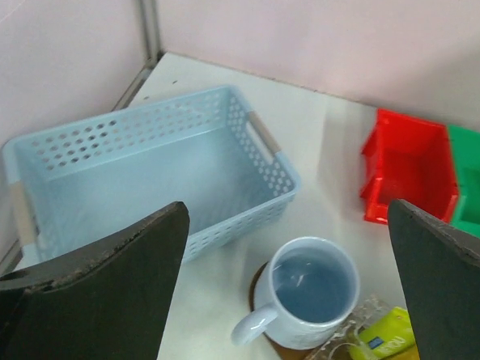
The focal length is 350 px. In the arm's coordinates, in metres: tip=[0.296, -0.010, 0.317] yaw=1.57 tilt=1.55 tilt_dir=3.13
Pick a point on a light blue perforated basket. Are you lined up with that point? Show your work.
Light blue perforated basket: pixel (186, 149)
Spot straight below the gripper: (248, 334)
Offset right in the image ≈ -0.110 m
Offset up in the image ≈ 0.286 m
Image right, in the arm's axes = (cos(yaw), sin(yaw)) = (cos(1.57), sin(1.57)) = (0.001, 1.000)
Image up, in the arm's axes = (-sin(yaw), cos(yaw)) = (-1.000, 0.001)
Move = offset right * image right + offset up * image up = -0.110 * (0.001, 1.000) + 0.286 * (-1.000, 0.001) = (-0.286, -0.110) m
Goal = tip + move = (0.296, -0.010) + (-0.286, -0.110) = (0.010, -0.120) m
Distance to move = sqrt((-0.286)^2 + (-0.110)^2) = 0.306 m
Lined up (within 0.02 m)? 0.306 >= 0.02, so no
